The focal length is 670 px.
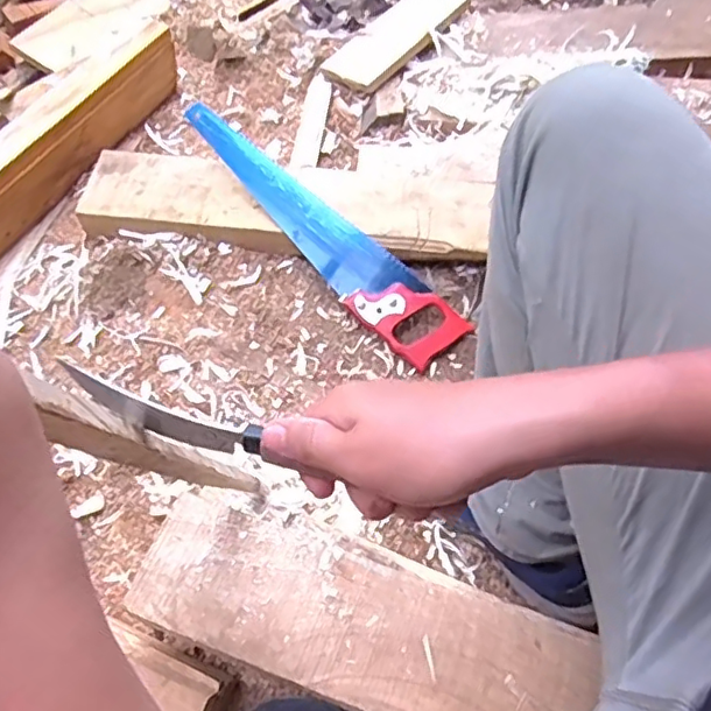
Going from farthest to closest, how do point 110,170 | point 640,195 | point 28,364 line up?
point 110,170
point 28,364
point 640,195

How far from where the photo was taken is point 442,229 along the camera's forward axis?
2.826 ft

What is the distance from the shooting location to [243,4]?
123.4cm

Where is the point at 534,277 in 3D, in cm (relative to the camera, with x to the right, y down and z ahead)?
(12.2, -5.3, 45.6)

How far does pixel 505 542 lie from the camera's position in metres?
0.650

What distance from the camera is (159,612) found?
1.887 feet

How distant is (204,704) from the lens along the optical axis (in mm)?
594

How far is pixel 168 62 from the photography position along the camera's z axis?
104.4 cm

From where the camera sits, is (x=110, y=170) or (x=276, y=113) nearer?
(x=110, y=170)

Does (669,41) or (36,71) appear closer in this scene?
(669,41)

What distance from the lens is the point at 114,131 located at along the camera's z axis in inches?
39.42

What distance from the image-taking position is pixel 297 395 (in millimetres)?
818

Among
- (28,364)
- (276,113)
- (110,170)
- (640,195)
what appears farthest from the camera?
(276,113)

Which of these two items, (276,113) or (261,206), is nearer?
(261,206)

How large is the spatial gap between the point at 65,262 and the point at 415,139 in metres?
0.528

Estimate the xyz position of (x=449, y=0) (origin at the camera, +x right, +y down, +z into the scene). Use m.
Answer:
(0.156, -0.590, 1.114)

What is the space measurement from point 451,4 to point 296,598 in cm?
97.2

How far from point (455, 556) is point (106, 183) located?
666mm

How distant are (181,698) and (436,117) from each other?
0.827 meters

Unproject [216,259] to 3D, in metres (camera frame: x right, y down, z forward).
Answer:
(-0.185, -0.128, 0.889)

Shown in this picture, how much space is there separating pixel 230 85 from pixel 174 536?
0.783 m

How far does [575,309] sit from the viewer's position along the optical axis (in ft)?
1.423

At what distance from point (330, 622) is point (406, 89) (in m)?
0.796
